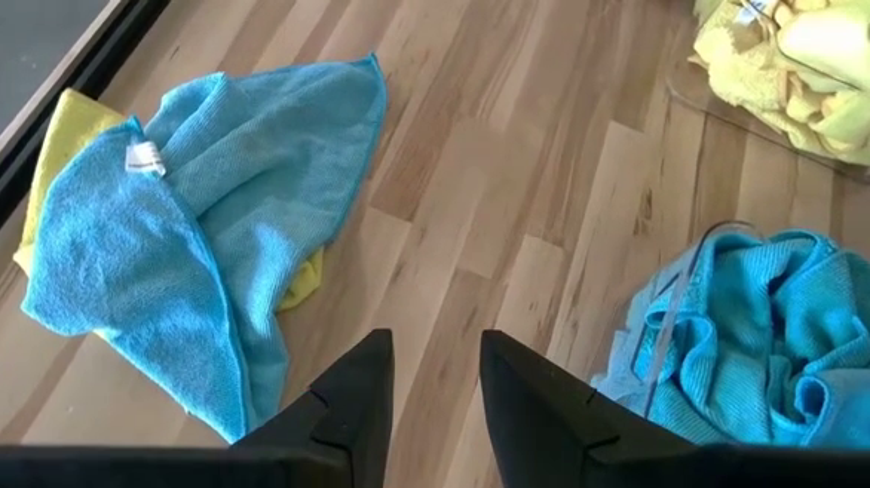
Q1. Is it the teal towel seen at <172, 251> or the yellow microfiber towel seen at <83, 117> that's closer to the gripper fingers?
A1. The teal towel.

Q2. Tell me the end-effector-frame translation to the white tag seen at <143, 155>. Report lengths in centimetres.
A2. Left: 18.2 centimeters, up: 2.0 centimeters and forward: 22.9 centimeters.

